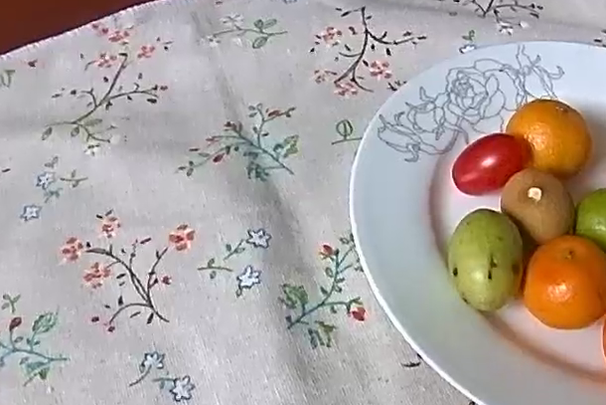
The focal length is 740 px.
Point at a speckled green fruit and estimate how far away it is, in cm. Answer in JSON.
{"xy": [484, 246], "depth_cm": 22.8}
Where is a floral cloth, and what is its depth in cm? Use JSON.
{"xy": [80, 268], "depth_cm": 28.4}
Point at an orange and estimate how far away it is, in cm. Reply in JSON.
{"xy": [566, 291], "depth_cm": 22.0}
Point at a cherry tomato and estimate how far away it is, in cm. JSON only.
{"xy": [489, 160], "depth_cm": 25.6}
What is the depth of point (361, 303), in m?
0.258
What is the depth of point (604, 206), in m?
0.233
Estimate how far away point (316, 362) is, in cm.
24.7
